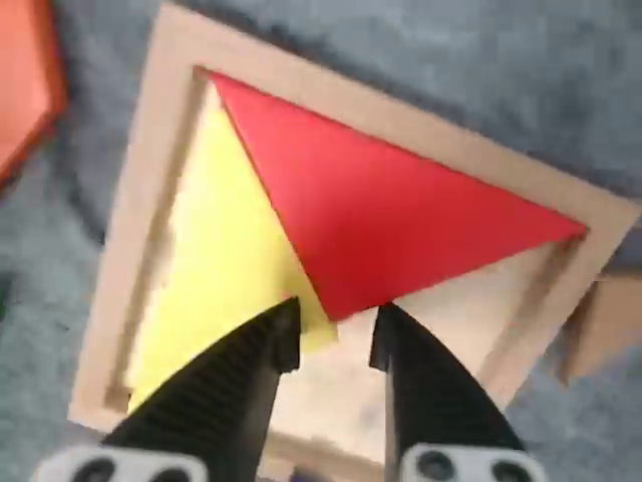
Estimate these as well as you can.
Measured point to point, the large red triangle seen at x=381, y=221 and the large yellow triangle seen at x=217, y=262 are five centimetres apart.
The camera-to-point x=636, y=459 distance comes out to sixteen centimetres.
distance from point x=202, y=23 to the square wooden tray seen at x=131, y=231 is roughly six centimetres
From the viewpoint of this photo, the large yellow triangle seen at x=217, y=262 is thirteen centimetres away.
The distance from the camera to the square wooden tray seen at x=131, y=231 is thirteen centimetres.
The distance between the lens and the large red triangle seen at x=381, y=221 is twelve centimetres.
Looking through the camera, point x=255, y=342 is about eleven centimetres away.
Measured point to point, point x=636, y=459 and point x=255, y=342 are fifteen centimetres apart.
